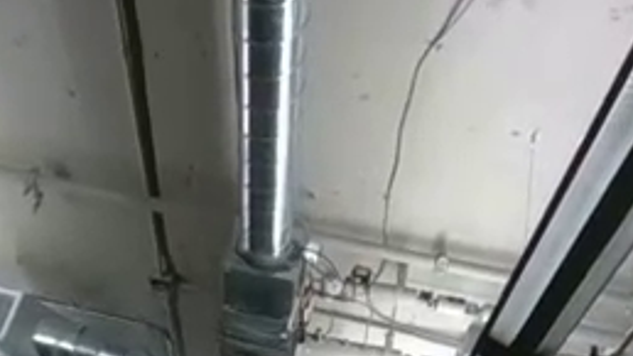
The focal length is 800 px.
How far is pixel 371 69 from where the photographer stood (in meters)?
2.368

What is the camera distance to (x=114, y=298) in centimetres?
342.0

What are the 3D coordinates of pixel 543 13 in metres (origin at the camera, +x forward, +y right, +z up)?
(2.160, 0.566, 0.408)

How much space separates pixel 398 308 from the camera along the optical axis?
10.255 feet

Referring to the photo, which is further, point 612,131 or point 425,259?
point 425,259

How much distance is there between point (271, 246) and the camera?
265.3 centimetres

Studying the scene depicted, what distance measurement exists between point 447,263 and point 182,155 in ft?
3.329

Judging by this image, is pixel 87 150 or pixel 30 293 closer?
pixel 87 150

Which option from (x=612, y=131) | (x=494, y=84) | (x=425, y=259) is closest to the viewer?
(x=612, y=131)

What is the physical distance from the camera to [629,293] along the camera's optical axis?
2843mm

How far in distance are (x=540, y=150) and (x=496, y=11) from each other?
1.711ft

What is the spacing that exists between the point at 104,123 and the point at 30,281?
3.767 feet

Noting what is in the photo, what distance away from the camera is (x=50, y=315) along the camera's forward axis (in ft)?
11.280

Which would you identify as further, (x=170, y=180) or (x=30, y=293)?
(x=30, y=293)

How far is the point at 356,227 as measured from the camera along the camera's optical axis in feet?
9.380

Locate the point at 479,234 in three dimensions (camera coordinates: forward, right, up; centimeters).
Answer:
(278.8, 54.7, -19.9)

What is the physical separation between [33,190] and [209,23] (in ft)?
3.665

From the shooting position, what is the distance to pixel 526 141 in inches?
97.45

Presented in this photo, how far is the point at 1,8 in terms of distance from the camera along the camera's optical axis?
235.1 centimetres

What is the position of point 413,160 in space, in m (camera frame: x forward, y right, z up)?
(2.598, 0.298, 0.047)

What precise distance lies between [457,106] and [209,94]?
29.23 inches

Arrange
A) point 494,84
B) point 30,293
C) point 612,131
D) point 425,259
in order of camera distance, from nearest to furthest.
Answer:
point 612,131, point 494,84, point 425,259, point 30,293

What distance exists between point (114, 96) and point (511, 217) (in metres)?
1.354
